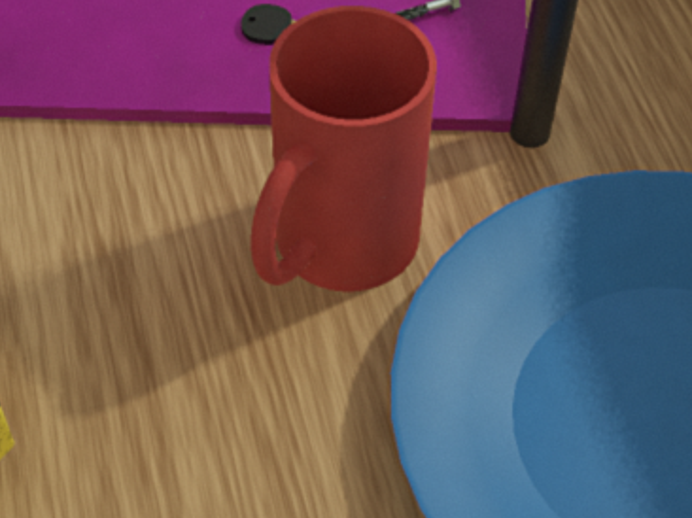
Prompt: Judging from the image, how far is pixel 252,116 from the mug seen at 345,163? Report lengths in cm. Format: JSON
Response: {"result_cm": 13.6}

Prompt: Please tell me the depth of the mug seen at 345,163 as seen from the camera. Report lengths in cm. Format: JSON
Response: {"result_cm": 53.9}

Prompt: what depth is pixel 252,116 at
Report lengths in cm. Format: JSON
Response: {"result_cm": 66.4}

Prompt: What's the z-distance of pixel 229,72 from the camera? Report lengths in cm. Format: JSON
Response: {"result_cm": 67.8}

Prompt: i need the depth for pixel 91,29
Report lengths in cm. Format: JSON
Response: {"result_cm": 69.6}

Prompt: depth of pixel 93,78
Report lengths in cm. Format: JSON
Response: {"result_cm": 67.5}

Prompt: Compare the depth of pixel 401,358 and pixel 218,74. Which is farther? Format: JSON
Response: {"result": "pixel 218,74"}

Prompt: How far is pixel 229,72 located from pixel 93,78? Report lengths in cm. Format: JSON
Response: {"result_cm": 6.8}

